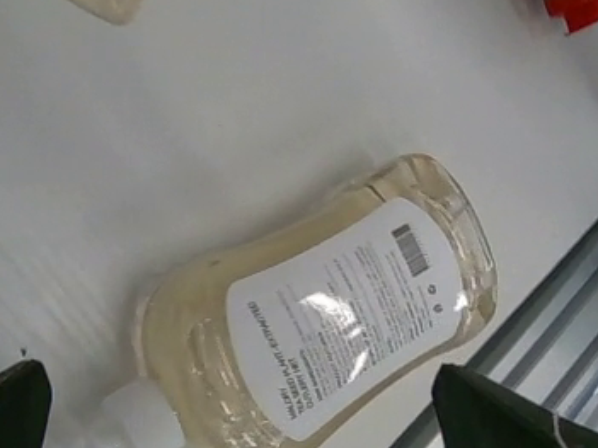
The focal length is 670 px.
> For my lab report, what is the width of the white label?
62 mm
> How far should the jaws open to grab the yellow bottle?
80 mm
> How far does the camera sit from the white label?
255 mm
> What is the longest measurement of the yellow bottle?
189 mm
